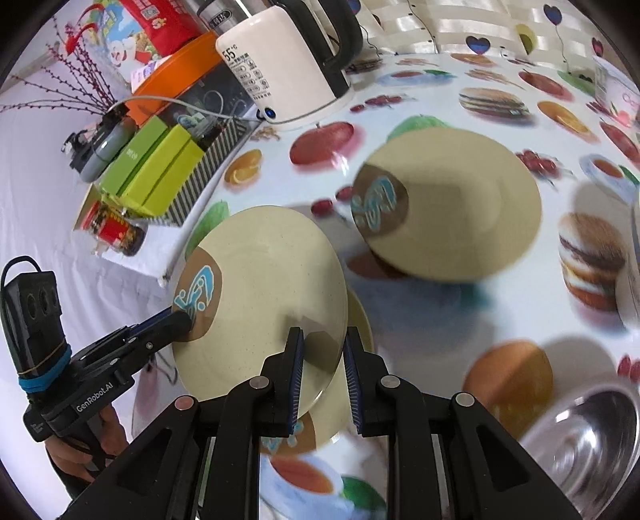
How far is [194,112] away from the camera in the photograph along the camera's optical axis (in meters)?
0.360

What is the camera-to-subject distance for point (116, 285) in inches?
29.37

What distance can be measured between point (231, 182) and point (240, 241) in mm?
180

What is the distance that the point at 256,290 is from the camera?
0.540 ft

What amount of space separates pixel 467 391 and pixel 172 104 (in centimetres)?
57.8

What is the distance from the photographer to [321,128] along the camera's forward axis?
280mm

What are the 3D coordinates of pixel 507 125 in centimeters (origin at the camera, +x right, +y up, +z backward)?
(19.9, 15.4, -16.7)

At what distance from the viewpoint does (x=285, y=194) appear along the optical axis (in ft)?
0.818

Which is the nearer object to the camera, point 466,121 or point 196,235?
point 466,121

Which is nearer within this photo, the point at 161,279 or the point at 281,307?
the point at 281,307

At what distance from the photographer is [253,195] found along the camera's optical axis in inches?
10.71

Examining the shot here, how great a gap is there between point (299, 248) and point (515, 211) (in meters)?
0.154

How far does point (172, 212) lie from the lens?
314 mm

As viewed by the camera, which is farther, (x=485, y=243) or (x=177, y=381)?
(x=177, y=381)

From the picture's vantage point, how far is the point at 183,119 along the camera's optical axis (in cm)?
36.0

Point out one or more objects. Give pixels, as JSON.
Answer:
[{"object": "steel bowl", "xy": [580, 440]}]

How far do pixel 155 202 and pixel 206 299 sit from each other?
267 mm

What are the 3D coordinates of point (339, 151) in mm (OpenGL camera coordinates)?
(22, 129, -243)
